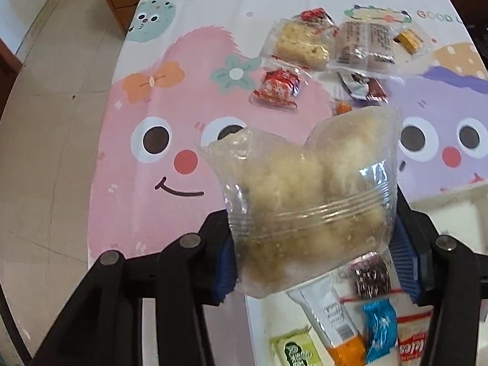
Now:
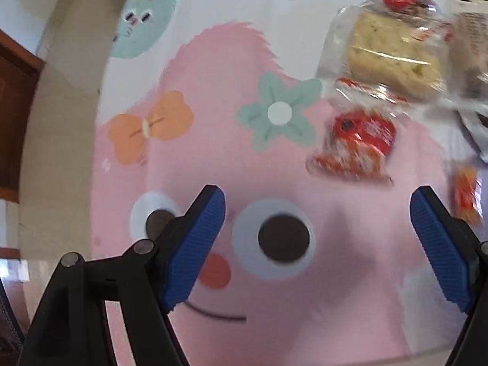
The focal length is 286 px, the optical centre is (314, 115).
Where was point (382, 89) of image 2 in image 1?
[295, 62]
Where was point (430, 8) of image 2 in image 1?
[325, 18]
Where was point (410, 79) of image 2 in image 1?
[309, 55]
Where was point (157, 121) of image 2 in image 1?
[160, 77]
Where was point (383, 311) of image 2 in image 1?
hidden
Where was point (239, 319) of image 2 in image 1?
[199, 193]
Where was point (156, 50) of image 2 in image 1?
[162, 38]
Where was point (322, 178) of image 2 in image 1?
[257, 105]
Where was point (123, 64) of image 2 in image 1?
[136, 45]
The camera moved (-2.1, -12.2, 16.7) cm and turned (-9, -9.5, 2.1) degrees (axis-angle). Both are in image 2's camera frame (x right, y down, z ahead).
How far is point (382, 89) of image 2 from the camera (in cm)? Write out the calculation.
Same point in image 1: (295, 62)
Lens distortion: small
Without the rotation = (295, 62) rotated by (9, 9.5, -2.1) degrees = (340, 13)
Shift in y = 13 − 89 = -76 px
Pixels from centre = 13 − 115 = -102 px
Depth = (focal length × move down − pixels from centre × move ahead) / shift = (286 × (-12.2) − (-102) × 16.7) / (-76) = (-3489.2 − (-1703.4)) / (-76) = -1785.8 / (-76) = 23.5 cm
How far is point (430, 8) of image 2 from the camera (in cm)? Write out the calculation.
Same point in image 1: (325, 18)
Lens distortion: too large to triangulate
Depth ≈ 21.7 cm
